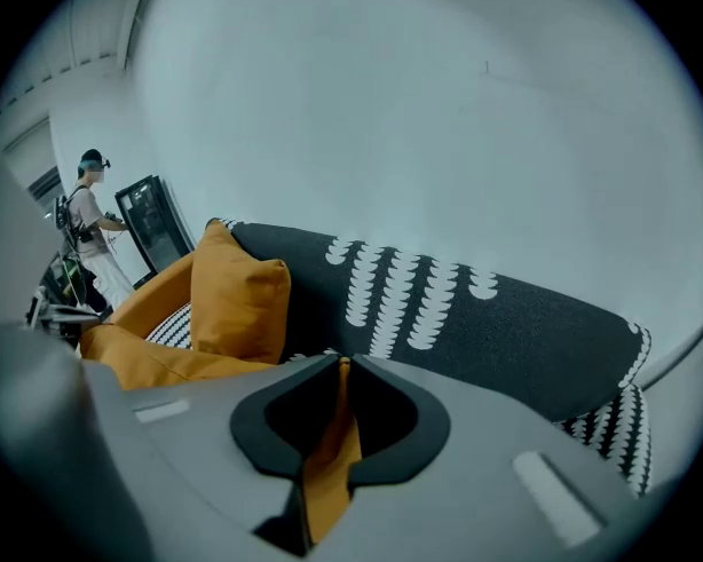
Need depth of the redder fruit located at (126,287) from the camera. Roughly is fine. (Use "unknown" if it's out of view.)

unknown

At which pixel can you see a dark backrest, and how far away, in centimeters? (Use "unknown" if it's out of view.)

(497,321), 22 cm

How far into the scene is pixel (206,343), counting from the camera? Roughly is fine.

27 cm

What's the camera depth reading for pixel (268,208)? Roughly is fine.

44 cm

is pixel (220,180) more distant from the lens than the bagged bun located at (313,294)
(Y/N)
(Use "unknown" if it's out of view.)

unknown

